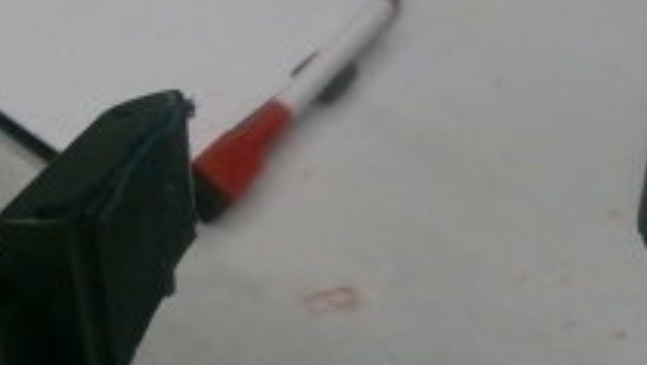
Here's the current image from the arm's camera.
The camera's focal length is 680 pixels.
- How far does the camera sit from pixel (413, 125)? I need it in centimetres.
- Estimated at 23.3 centimetres.
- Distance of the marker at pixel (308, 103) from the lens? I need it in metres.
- Roughly 0.233 metres from the viewpoint.
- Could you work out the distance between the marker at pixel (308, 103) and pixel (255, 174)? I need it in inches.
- My estimate is 1.5 inches.
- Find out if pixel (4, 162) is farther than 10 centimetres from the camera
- Yep
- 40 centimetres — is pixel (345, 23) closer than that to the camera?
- Yep
